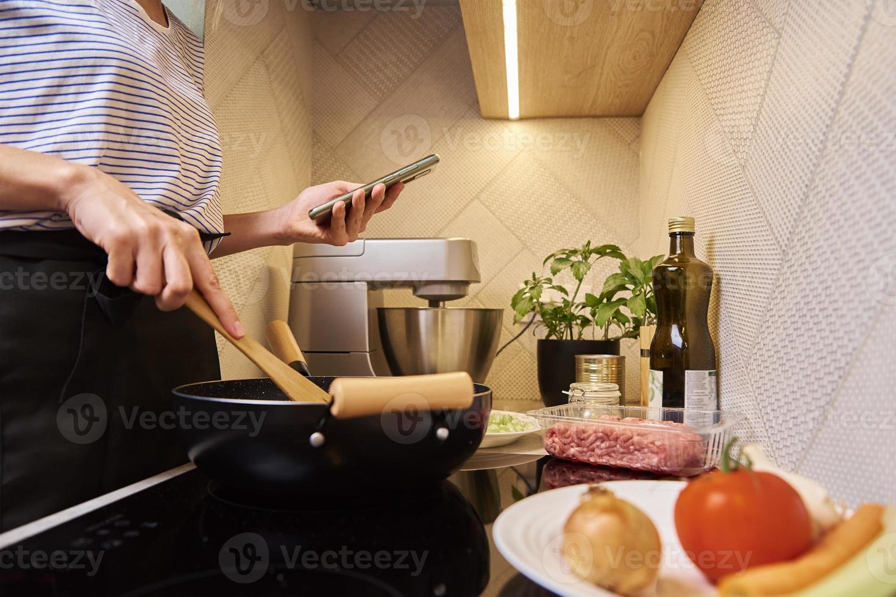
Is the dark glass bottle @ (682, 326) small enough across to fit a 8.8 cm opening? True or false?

True.

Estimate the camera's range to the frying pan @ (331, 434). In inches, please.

25 in.

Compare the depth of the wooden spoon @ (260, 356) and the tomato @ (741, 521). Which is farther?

The wooden spoon.

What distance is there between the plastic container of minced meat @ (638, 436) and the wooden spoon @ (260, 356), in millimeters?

379 mm.

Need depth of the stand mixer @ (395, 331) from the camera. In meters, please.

1.40 m.

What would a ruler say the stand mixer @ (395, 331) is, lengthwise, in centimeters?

36 cm.

